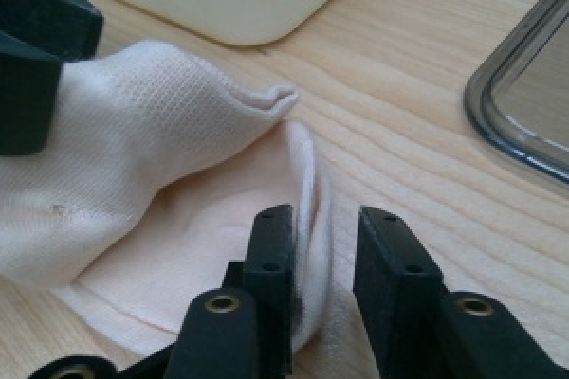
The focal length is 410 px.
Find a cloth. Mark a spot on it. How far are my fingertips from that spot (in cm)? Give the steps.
Where the fingertips would meet: at (324, 251), depth: about 11.2 cm
Cloth: at (109, 218), depth: about 10.8 cm
Forward = object depth - fingertip depth = 10.8 - 11.2 = -0.4 cm
Right of the fingertips: about -5.7 cm
Down from the fingertips: about -0.9 cm
Distance = sqrt(forward^2 + right^2 + down^2) = sqrt((-0.4)^2 + (-5.7)^2 + (-0.9)^2) = 5.8 cm
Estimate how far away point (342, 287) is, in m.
0.104
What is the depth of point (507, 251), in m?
0.120
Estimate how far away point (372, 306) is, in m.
0.085
